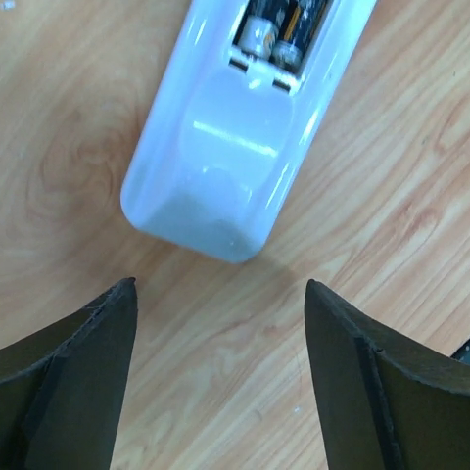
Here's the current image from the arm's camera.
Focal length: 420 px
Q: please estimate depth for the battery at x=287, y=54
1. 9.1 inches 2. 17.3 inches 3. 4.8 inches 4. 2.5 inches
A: 3
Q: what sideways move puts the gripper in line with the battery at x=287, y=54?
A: 0.8 inches to the right.
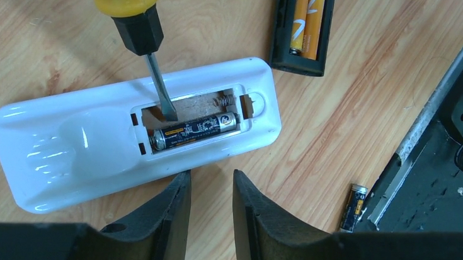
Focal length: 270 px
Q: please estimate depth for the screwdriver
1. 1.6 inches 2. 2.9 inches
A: 2
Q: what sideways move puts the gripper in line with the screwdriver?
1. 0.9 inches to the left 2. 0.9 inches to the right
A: 1
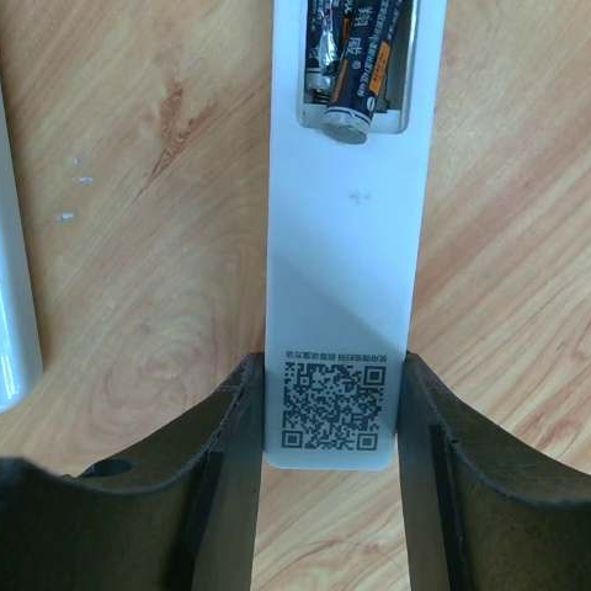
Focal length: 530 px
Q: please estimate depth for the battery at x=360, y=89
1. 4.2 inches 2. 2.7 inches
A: 1
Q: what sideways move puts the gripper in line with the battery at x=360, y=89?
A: 0.2 inches to the right.
